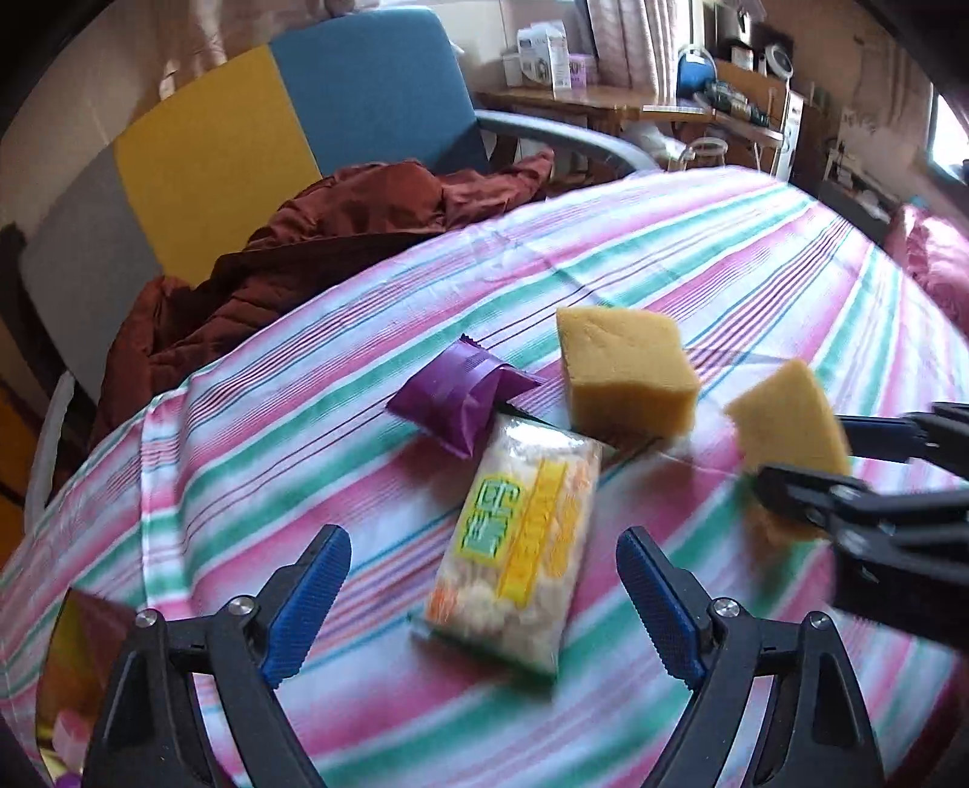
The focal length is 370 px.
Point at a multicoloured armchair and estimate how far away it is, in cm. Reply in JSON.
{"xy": [291, 146], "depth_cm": 49.7}
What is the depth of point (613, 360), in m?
0.16
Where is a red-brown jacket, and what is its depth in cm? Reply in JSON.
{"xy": [315, 243], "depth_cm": 31.1}
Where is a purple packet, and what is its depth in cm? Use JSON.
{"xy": [463, 400], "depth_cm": 16.1}
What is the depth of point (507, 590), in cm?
12.4
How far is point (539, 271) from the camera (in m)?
0.25
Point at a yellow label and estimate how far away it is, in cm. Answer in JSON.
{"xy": [520, 552], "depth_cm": 13.1}
